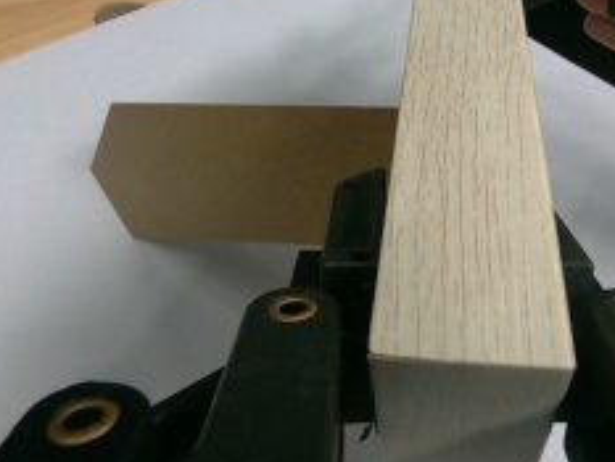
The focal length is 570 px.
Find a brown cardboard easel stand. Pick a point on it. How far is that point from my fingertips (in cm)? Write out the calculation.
Where the fingertips would meet: pixel (429, 233), depth ≈ 11.2 cm
Brown cardboard easel stand: pixel (238, 170), depth ≈ 23.1 cm
Forward = object depth - fingertip depth = 23.1 - 11.2 = 11.9 cm
Right of the fingertips ≈ -6.6 cm
Down from the fingertips ≈ -1.9 cm
Total distance = sqrt(forward^2 + right^2 + down^2) = sqrt(11.9^2 + (-6.6)^2 + (-1.9)^2) = 13.7 cm
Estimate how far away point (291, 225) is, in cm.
22.8
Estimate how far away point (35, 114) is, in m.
0.293
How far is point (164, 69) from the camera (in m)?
0.345
